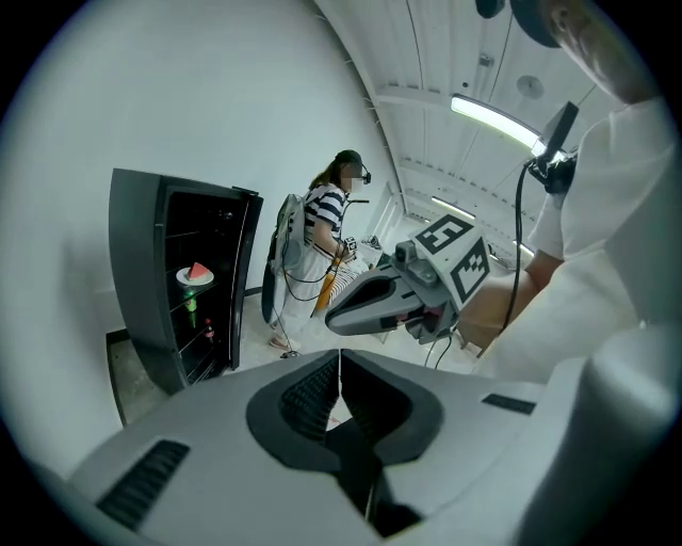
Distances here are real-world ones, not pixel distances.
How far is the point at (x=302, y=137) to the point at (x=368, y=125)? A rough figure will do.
I get 49 in.
